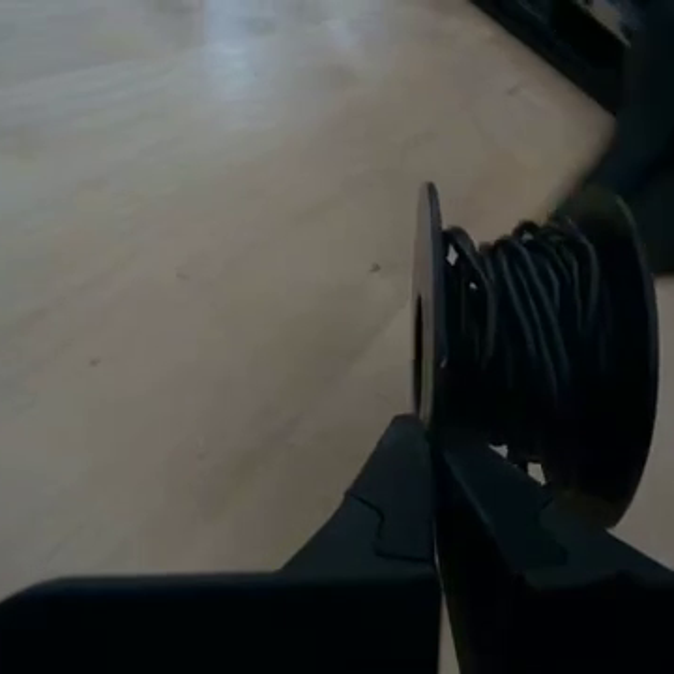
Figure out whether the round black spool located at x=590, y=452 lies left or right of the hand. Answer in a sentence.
With the gripper as reference, the round black spool located at x=590, y=452 sits to the right.
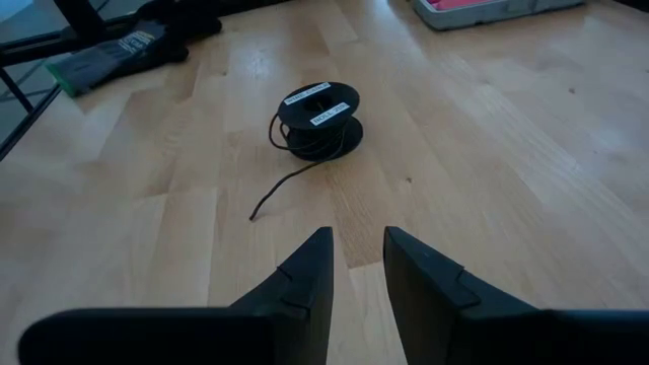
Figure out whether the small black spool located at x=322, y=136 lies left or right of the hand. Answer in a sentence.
With the gripper as reference, the small black spool located at x=322, y=136 sits to the left.
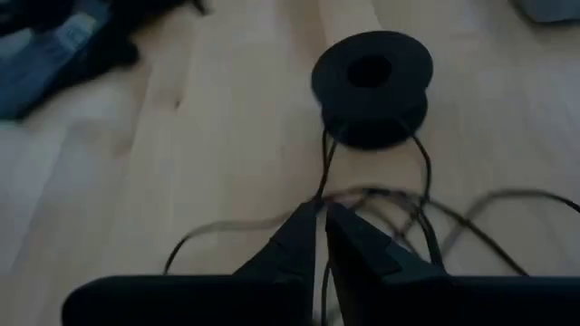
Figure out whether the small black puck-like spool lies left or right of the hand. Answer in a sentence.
With the gripper as reference, the small black puck-like spool sits to the right.
